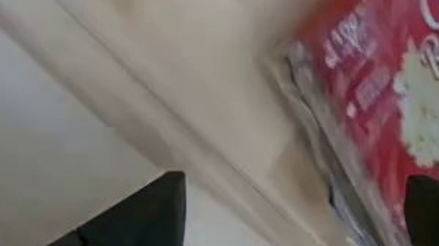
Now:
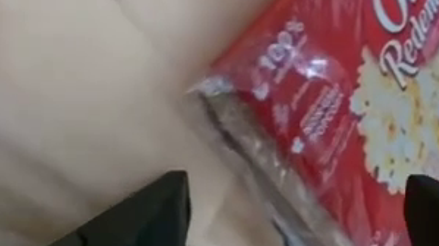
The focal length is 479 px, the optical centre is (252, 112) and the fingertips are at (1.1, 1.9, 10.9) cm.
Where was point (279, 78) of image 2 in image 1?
[345, 51]
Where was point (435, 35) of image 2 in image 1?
out of view
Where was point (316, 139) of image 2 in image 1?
[366, 108]
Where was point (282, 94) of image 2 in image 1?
[345, 65]
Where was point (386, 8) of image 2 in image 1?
[431, 7]
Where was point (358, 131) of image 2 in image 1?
[398, 108]
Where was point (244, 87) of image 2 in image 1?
[318, 54]
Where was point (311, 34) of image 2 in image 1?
[371, 20]
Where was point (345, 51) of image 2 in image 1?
[395, 39]
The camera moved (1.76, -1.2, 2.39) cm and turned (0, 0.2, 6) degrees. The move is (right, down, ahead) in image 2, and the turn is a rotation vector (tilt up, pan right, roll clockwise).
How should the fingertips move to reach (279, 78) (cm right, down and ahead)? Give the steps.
Match in image 1: (345, 51)
Lens distortion: small
Without the rotation = (345, 51) rotated by (0, -0.2, -6) degrees = (336, 42)
Shift in x = 336 − 279 = 57 px
Pixels from centre = 336 − 252 = 84 px
Depth = (focal length × move right − pixels from centre × move ahead) / shift = (479 × 1.76 − 84 × 2.39) / 57 = (843.04 − 200.76) / 57 = 642.28 / 57 = 11.3 cm
Right of the camera = (x − centre x) × depth / focal length = (279 − 252) × 11.3 / 479 = 0.6 cm
Down from the camera = (y − centre y) × depth / focal length = (78 − 112) × 11.3 / 479 = -0.8 cm
Offset = (right, down, depth) − fingertips = (0.6, -0.8, 11.3) − (1.1, 1.9, 10.9) = (-0.5, -2.7, 0.4) cm
Between the fingers? no
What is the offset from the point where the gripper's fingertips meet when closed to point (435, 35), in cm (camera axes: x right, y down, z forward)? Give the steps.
Match in image 1: out of view, so can't triangulate
Depth by eye ≈ 16.1 cm
Right of the camera = (x − centre x) × depth / focal length = (435 − 252) × 16.1 / 479 = 6.2 cm
Down from the camera = (y − centre y) × depth / focal length = (35 − 112) × 16.1 / 479 = -2.6 cm
Offset = (right, down, depth) − fingertips = (6.2, -2.6, 16.1) − (1.1, 1.9, 10.9) = (5.1, -4.5, 5.2) cm
Between the fingers? no
